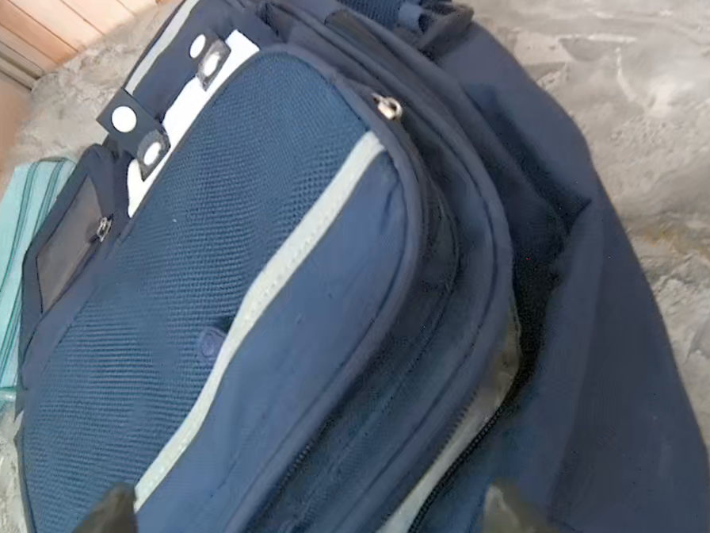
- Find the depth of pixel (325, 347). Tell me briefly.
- Relative to the camera, pixel (325, 347) sits at a depth of 161mm.
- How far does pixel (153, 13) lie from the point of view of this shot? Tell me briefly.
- Pixel (153, 13) lies at roughly 572mm from the camera.
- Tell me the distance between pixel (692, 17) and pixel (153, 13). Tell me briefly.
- The distance separating pixel (692, 17) and pixel (153, 13) is roughly 531mm.
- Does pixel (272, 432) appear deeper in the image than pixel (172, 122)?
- No.
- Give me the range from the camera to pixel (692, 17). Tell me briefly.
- The estimated depth of pixel (692, 17) from the camera is 257mm.
